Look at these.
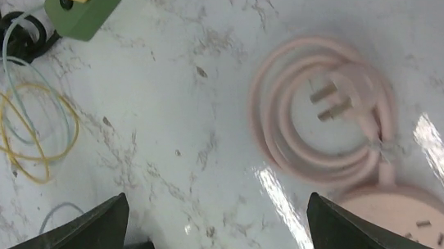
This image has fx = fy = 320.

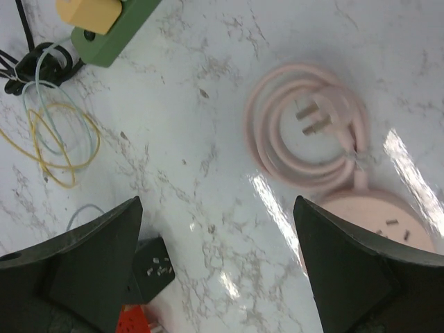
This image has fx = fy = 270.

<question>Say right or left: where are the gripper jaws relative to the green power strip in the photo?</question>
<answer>Right.</answer>
